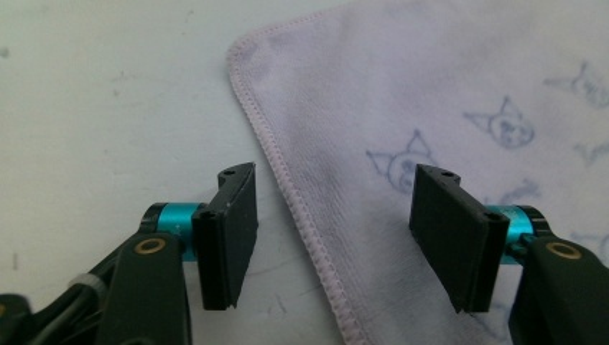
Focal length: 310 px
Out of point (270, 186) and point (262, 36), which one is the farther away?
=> point (262, 36)
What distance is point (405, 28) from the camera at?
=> around 0.170 m
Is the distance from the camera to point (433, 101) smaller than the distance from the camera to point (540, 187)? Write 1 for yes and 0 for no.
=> 0
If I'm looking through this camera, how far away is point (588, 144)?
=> around 0.135 m
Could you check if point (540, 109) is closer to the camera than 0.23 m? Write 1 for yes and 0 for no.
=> 1
